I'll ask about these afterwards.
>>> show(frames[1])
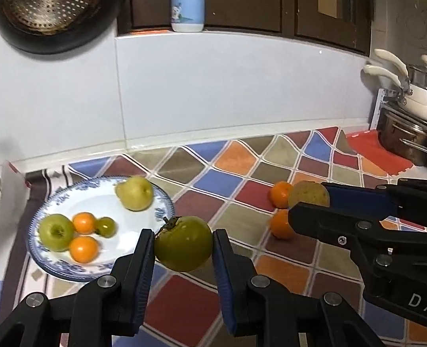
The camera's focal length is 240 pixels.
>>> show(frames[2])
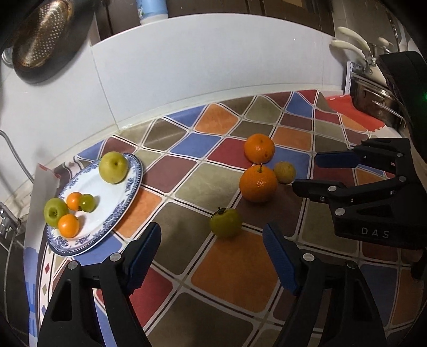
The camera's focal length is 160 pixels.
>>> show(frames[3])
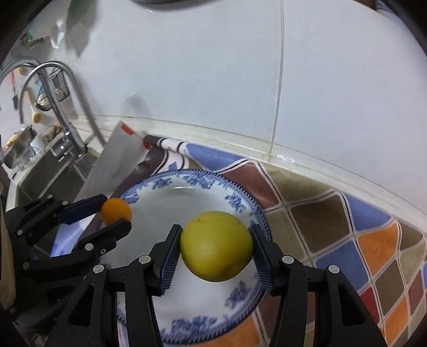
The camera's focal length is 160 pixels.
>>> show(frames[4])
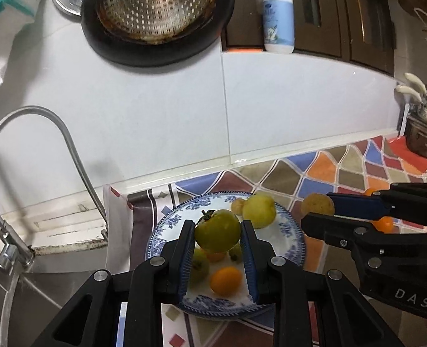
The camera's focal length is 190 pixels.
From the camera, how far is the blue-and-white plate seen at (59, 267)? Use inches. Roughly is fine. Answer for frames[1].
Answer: 9 inches.
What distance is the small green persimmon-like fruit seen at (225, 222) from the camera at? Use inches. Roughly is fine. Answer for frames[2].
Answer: Looks like 5 inches.
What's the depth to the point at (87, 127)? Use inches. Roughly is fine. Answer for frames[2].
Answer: It's about 11 inches away.
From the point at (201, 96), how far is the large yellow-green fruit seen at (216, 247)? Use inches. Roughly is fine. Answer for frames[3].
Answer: My estimate is 7 inches.
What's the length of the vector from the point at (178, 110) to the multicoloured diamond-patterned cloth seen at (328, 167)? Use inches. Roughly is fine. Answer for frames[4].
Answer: approx 13 inches
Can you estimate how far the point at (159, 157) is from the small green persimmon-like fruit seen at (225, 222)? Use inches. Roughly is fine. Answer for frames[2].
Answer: They're about 7 inches apart.
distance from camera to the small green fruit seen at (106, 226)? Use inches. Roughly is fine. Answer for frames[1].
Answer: Estimated at 11 inches.
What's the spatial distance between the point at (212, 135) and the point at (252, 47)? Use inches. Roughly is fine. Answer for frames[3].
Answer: Around 5 inches, point to point.
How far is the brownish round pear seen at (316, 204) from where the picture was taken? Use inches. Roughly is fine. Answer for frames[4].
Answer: Close to 5 inches.
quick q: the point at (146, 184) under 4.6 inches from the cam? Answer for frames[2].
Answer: No
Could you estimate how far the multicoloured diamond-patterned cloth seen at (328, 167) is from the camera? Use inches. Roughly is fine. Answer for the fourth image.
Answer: 15 inches from the camera.
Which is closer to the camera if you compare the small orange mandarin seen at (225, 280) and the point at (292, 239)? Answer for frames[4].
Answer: The small orange mandarin seen at (225, 280), it seems.
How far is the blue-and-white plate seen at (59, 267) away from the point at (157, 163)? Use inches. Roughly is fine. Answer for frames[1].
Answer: I get 10 inches.
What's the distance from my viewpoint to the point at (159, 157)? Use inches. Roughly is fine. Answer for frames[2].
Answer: Close to 11 inches.
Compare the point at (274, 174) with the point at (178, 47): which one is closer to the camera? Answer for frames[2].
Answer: That's the point at (274, 174).
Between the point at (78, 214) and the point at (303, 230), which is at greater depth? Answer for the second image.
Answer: The point at (78, 214) sits farther back.
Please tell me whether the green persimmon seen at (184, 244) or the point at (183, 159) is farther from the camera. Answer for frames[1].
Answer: The point at (183, 159), it's more distant.
